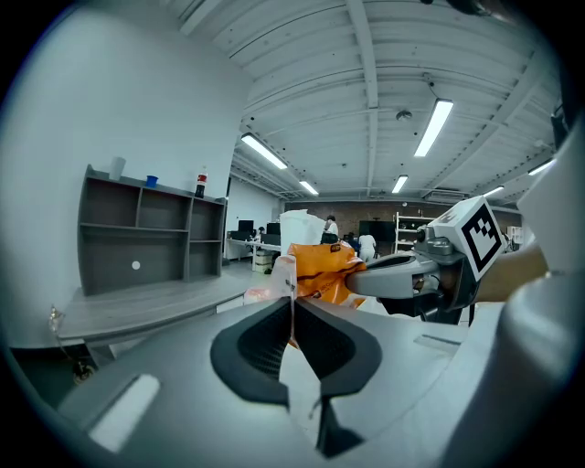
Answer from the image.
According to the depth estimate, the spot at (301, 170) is 3.7 meters from the camera.
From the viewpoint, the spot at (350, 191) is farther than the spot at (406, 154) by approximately 2.4 meters.
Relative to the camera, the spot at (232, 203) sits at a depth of 4.1 meters.
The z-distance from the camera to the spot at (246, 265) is 3.8 meters.
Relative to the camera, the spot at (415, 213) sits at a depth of 3.7 meters.
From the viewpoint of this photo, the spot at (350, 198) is 4.7 meters away.
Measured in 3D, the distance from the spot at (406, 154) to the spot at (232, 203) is 4.7 meters.
